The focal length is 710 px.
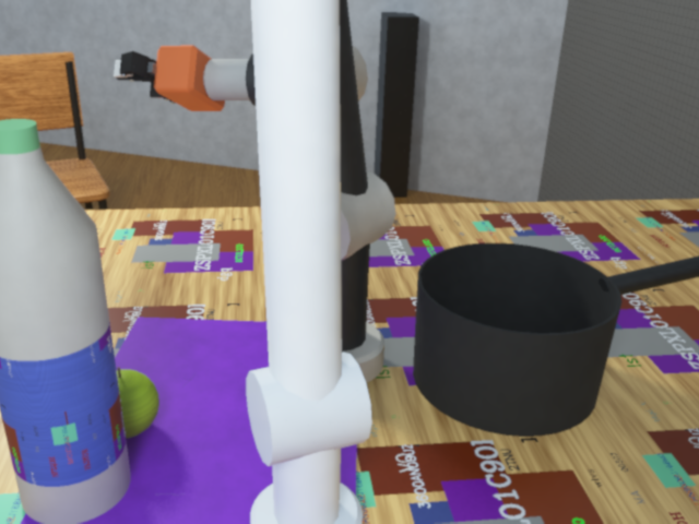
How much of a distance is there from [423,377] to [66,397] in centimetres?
35.2

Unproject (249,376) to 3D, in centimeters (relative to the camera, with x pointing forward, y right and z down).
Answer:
(48.8, -6.9, 7.9)

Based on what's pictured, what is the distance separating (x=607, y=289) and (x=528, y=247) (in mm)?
106

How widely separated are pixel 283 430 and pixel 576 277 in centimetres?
44.1

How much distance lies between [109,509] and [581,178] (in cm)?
161.2

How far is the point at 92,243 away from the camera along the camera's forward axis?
0.495m

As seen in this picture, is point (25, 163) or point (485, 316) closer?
point (25, 163)

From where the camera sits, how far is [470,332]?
64.6 centimetres

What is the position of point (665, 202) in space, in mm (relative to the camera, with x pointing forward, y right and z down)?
(1275, 566, -107)

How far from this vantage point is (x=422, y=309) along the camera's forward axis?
70.1cm

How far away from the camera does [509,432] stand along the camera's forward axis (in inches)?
26.63

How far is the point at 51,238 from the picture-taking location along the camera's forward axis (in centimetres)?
46.7

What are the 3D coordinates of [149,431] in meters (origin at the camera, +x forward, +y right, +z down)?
(0.663, -0.189, 0.160)

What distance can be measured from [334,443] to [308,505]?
0.059m

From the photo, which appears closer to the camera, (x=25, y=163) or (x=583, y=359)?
(x=25, y=163)

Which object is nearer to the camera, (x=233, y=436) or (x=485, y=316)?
(x=233, y=436)

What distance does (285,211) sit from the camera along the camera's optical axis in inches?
16.40

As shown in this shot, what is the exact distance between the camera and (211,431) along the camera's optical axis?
2.183 feet

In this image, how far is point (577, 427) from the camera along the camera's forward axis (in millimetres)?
692

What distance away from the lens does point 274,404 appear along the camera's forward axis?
454mm

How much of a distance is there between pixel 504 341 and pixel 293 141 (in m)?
0.320

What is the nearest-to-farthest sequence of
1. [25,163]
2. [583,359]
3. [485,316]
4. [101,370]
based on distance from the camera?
[25,163] < [101,370] < [583,359] < [485,316]

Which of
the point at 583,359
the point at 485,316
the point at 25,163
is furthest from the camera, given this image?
the point at 485,316
